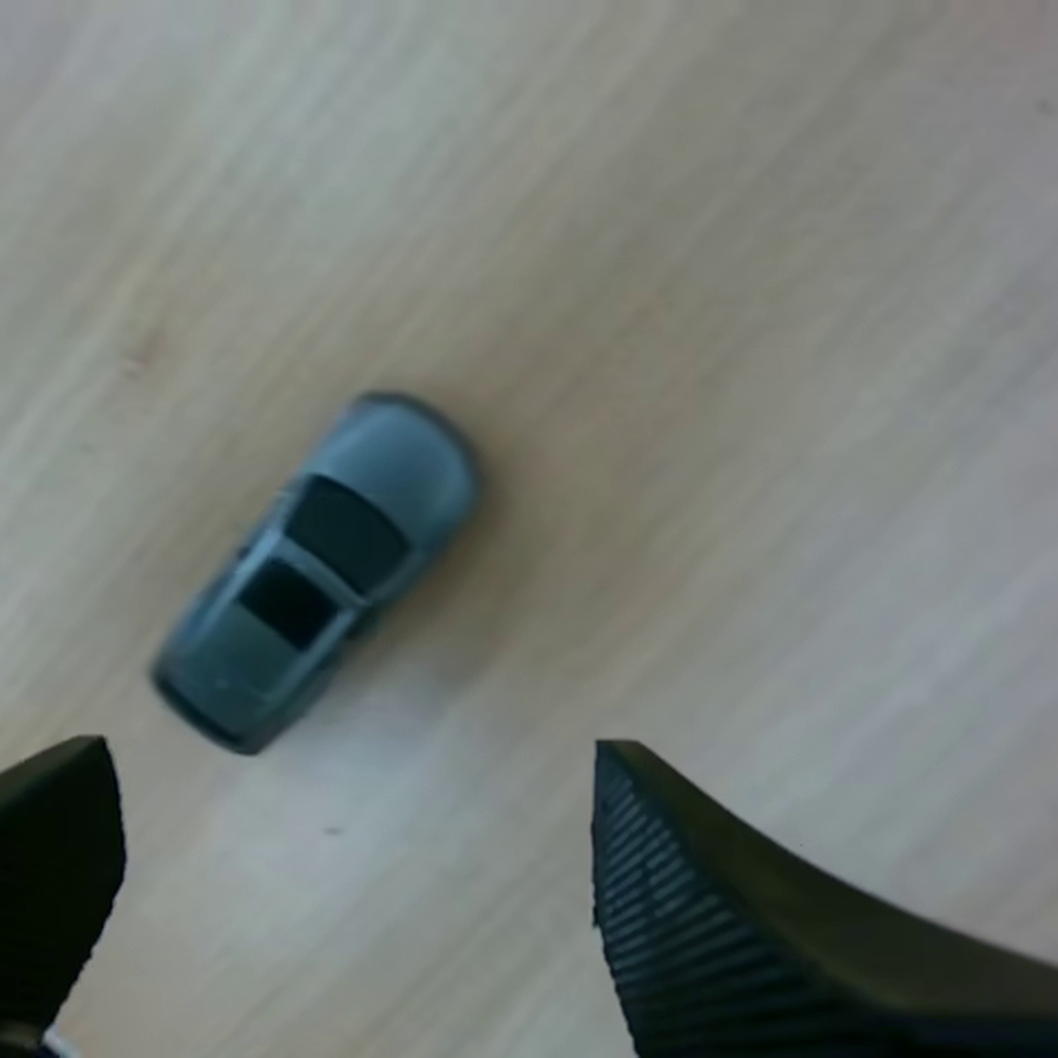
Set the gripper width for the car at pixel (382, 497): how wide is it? 2.5 cm
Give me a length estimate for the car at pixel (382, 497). 6.6 cm
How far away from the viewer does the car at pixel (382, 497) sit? 13.9 cm
